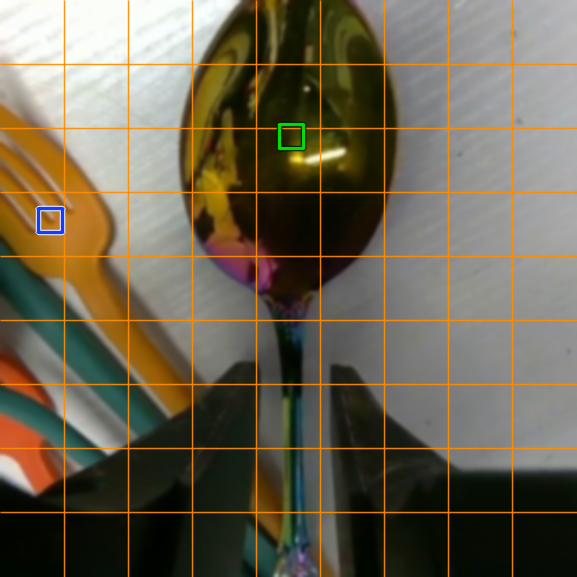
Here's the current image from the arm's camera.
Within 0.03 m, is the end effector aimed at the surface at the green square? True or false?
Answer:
False.
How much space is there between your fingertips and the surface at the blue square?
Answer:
That's about 0.066 m.
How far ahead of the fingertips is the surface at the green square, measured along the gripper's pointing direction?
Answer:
0.009 m along the approach axis.
